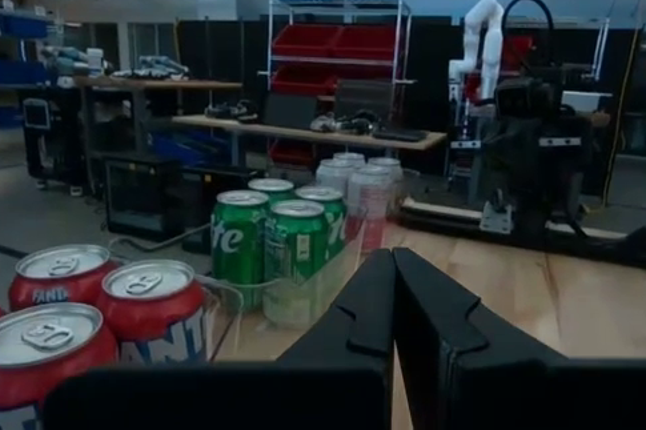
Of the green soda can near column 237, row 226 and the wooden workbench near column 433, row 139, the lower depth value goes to the green soda can.
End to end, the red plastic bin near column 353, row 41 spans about 49.6 centimetres.
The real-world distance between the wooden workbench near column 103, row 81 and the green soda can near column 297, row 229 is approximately 352.1 centimetres.
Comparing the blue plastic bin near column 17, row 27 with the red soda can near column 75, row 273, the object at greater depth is the blue plastic bin.
